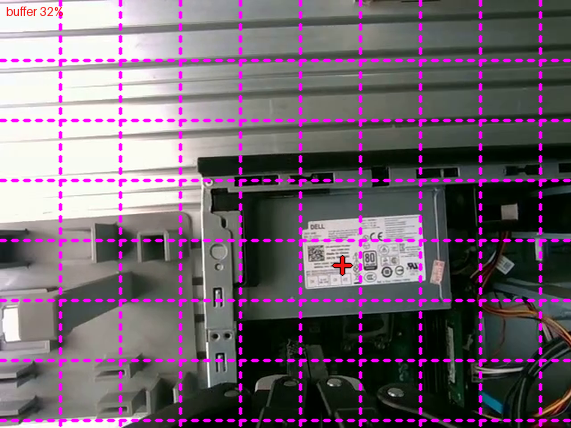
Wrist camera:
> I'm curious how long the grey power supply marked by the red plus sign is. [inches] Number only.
4.8
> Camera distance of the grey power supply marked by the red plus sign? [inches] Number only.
8.8
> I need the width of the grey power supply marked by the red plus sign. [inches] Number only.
3.1
